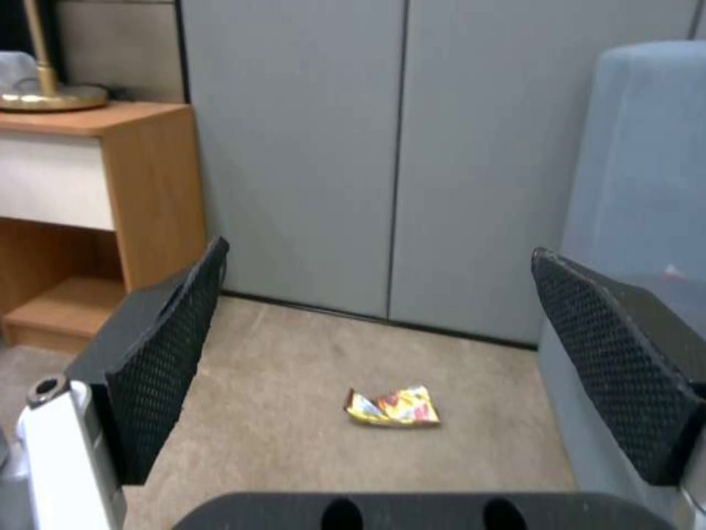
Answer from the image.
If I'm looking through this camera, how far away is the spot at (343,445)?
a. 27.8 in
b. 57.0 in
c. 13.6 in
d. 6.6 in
a
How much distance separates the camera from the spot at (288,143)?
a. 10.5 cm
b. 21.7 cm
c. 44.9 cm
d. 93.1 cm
d
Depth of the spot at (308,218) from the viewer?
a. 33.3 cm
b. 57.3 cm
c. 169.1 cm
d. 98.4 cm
d
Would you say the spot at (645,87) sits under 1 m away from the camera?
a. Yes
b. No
a
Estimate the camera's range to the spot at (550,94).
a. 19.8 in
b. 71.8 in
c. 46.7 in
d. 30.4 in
d
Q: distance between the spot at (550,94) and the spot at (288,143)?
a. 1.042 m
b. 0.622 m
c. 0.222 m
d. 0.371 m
b
